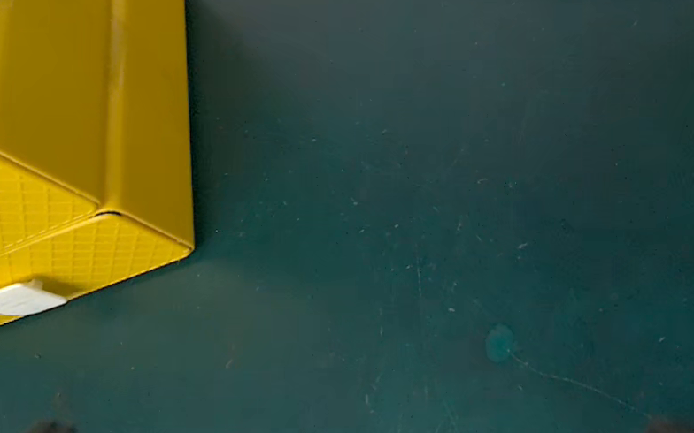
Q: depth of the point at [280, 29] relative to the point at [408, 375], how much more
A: 94 mm
